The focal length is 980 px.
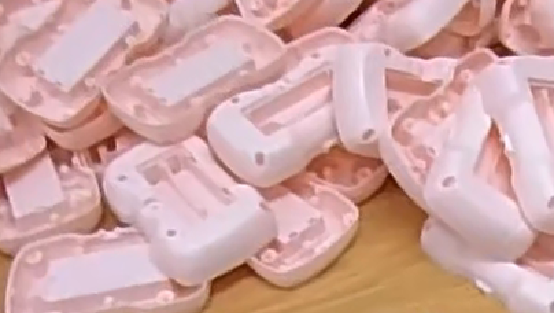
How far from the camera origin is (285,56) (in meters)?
0.512

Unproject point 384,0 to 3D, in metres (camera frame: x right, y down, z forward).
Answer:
(0.062, -0.091, 0.565)

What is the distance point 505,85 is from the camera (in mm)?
428

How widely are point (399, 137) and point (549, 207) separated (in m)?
0.077

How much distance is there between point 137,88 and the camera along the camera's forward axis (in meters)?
0.504

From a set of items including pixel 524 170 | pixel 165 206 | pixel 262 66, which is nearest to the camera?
pixel 524 170

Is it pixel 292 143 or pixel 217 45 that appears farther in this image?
pixel 217 45

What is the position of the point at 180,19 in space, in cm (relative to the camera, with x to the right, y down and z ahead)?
(-5.2, -7.4, 53.7)

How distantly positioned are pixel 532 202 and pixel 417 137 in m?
0.063

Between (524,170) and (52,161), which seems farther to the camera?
(52,161)

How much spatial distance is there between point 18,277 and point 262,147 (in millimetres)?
126

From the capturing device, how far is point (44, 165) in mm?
522

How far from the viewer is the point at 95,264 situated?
462mm

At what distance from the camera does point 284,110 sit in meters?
0.480

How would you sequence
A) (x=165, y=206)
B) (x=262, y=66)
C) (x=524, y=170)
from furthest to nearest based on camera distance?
(x=262, y=66) > (x=165, y=206) > (x=524, y=170)

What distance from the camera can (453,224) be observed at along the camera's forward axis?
41.1 cm

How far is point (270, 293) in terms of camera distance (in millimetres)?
446

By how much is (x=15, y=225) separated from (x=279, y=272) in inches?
5.55

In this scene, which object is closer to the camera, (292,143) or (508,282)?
(508,282)

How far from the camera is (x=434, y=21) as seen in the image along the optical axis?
50.2cm

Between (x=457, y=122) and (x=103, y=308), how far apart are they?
0.584ft

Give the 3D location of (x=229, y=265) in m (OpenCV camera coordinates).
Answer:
(-0.021, 0.048, 0.440)

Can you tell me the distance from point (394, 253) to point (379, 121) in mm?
62
